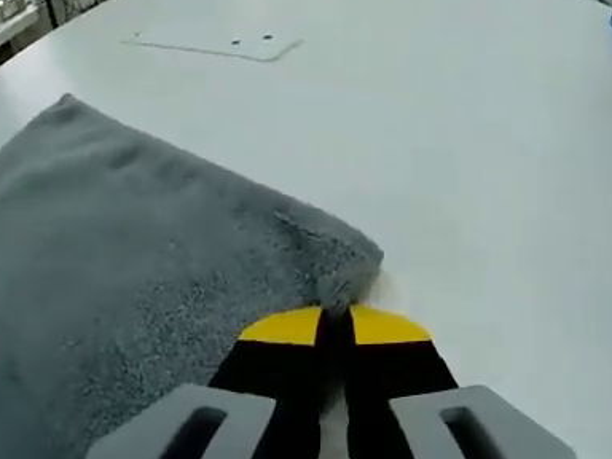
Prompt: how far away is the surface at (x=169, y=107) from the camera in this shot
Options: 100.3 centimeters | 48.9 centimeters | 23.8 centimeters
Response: 23.8 centimeters

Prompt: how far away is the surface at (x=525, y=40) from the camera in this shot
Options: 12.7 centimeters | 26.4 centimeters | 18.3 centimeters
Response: 26.4 centimeters

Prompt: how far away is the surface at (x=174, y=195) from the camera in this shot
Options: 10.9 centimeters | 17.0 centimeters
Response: 17.0 centimeters

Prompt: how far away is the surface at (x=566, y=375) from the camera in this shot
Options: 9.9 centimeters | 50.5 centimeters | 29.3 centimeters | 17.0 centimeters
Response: 9.9 centimeters

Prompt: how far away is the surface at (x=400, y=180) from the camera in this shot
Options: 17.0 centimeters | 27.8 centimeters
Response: 17.0 centimeters

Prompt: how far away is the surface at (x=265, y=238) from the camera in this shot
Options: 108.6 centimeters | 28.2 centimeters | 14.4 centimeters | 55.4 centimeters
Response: 14.4 centimeters

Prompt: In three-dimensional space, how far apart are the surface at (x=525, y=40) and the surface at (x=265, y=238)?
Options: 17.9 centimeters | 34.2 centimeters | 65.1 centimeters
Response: 34.2 centimeters

